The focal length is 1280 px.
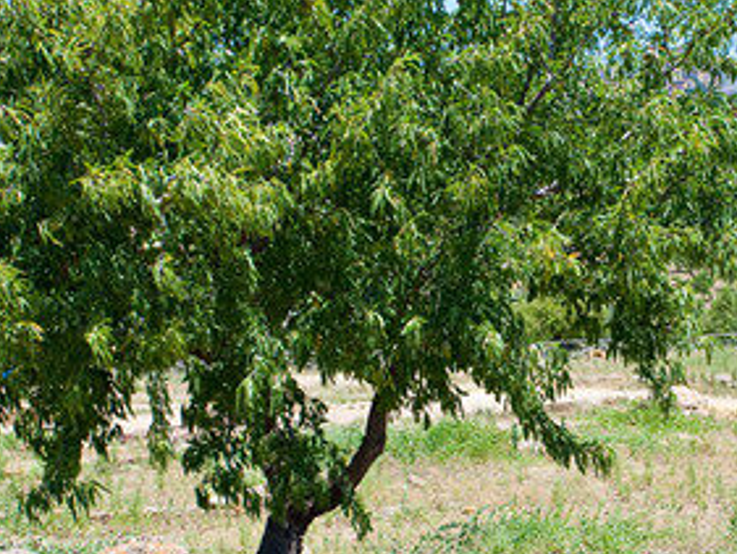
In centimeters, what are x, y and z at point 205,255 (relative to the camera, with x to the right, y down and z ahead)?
(-103, -14, 844)

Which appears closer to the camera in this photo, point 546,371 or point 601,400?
point 546,371

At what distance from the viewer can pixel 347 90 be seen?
27.8 ft

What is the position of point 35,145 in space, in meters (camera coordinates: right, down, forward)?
(-2.03, -0.82, 8.15)

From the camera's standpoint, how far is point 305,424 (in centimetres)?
980

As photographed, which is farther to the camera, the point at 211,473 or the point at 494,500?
the point at 494,500

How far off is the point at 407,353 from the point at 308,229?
3.46 ft

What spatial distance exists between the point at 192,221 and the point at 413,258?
1482 mm

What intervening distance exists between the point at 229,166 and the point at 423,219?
1.47 meters

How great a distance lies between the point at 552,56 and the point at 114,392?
4.03 metres

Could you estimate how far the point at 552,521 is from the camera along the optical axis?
50.6 feet

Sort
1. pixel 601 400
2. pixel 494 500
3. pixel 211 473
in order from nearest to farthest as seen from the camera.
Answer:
pixel 211 473 < pixel 494 500 < pixel 601 400

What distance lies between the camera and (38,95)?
8.14 meters

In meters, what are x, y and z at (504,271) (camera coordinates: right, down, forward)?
(0.90, -0.03, 8.45)

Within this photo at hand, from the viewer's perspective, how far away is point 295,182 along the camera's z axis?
27.2 ft

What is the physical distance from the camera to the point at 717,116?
9.44 m

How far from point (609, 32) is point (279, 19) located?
109 inches

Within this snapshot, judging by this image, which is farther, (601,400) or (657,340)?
(601,400)

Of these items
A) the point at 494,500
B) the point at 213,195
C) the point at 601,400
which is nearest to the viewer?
the point at 213,195

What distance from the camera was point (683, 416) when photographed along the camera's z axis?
24.9m

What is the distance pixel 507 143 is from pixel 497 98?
0.51 metres

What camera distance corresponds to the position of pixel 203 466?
9.60m

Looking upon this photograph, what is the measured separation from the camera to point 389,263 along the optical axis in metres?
8.70
